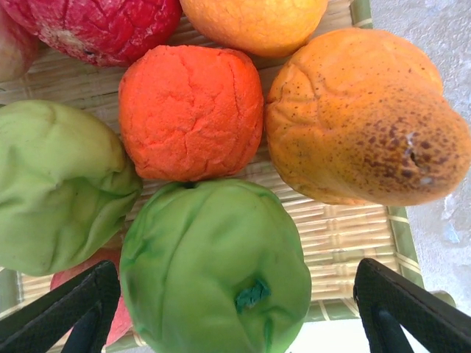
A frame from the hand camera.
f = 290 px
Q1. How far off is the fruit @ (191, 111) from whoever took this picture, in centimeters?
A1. About 9.3 centimeters from the camera.

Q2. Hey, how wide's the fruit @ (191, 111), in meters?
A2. Best guess: 0.054 meters.

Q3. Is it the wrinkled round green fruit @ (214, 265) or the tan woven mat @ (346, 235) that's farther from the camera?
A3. That's the tan woven mat.

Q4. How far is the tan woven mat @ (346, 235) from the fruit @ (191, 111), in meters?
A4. Just about 0.098 meters.

